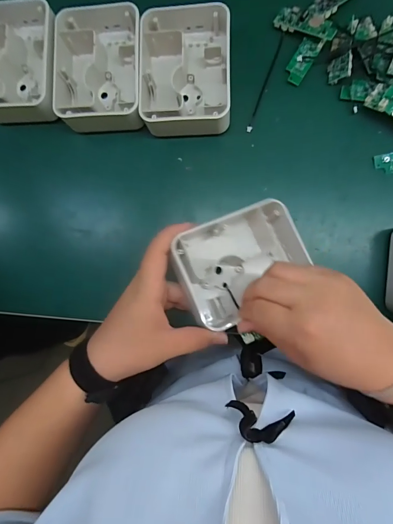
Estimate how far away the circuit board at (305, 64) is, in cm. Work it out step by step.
Opposite edges: (316, 39), (290, 83)
Physical span ≈ 5.9 cm
Span in pixels = √((316 - 290)² + (83 - 39)²) = 51 px
Focal length ≈ 320 px
Depth = focal length × physical span / span in pixels = 320 × 5.9 / 51 = 37.0 cm
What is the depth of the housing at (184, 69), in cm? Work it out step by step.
Opposite edges: (186, 5), (186, 136)
Physical span ≈ 15.0 cm
Span in pixels = 136 - 5 = 131 px
Depth = focal length × physical span / span in pixels = 320 × 15.0 / 131 = 36.6 cm
